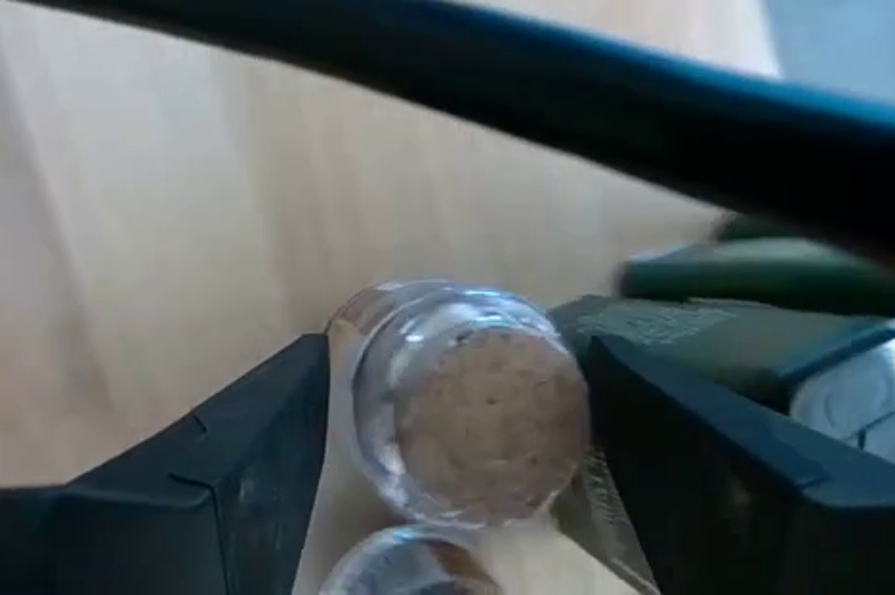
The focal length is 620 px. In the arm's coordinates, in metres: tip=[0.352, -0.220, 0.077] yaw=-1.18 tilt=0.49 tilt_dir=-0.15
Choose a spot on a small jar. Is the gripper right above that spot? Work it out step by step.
Small jar: pixel (458, 388)
Spot straight below the gripper: (465, 359)
Offset right in the image ≈ -0.007 m
Offset up in the image ≈ -0.003 m
Image right, in the arm's axes = (cos(yaw), sin(yaw)) = (cos(-1.18), sin(-1.18)) = (0.381, -0.925)
Image up, in the arm's axes = (-sin(yaw), cos(yaw)) = (0.925, 0.381)
Move = offset right × image right + offset up × image up = -0.007 × (0.381, -0.925) + (-0.003) × (0.925, 0.381) = (-0.005, 0.005) m
New position = tip + move = (0.352, -0.220) + (-0.005, 0.005) = (0.347, -0.215) m
Distance to move = √((-0.005)² + 0.005²) = 0.007 m
Lined up (within 0.02 m)? 0.007 < 0.02, so yes
